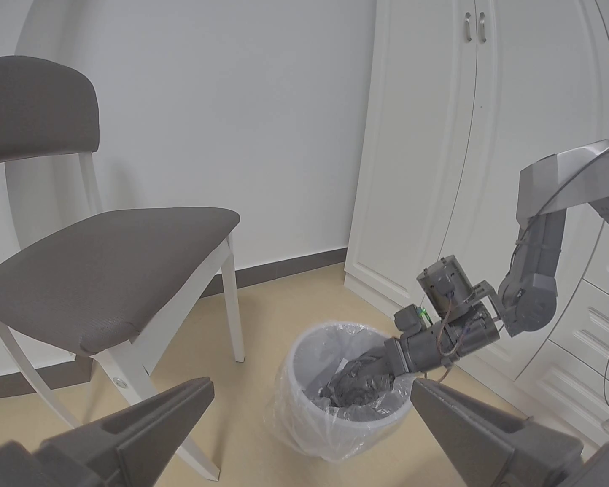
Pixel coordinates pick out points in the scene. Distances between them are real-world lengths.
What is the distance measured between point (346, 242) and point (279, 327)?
69.3 centimetres

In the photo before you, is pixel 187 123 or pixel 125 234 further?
pixel 187 123

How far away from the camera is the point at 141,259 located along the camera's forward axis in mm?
206

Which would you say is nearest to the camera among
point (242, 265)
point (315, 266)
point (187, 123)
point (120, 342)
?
point (120, 342)

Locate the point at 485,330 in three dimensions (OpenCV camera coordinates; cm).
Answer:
(21.4, 9.5, 19.5)

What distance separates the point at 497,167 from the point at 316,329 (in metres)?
0.617

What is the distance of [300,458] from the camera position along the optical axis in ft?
1.071

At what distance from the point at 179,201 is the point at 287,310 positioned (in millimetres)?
570

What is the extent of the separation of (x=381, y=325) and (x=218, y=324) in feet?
2.027

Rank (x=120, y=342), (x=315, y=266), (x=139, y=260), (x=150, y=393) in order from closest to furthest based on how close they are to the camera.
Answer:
(x=120, y=342), (x=150, y=393), (x=139, y=260), (x=315, y=266)

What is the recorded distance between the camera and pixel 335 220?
1156 mm

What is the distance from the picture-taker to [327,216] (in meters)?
1.116

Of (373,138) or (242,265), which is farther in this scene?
(242,265)

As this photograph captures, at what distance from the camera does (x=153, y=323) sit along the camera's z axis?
181 millimetres

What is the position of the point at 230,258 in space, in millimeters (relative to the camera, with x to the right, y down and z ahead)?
(-164, 31, 469)

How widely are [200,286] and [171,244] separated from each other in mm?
83

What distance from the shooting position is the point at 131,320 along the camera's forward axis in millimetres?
130

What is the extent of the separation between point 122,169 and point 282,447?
892mm

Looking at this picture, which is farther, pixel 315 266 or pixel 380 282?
pixel 315 266

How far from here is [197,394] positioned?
0.068 meters

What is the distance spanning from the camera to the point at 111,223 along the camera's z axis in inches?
12.73

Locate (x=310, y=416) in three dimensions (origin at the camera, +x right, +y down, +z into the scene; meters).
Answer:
(0.007, 0.236, 0.243)

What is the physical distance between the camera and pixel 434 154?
0.592 meters
